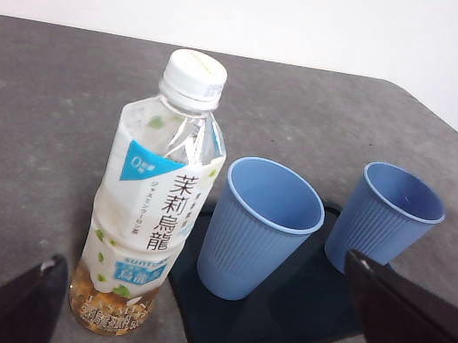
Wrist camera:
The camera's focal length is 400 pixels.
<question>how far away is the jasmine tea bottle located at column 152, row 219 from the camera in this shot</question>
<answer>22.2 centimeters</answer>
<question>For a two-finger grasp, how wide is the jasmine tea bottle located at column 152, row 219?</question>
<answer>5.9 centimeters</answer>
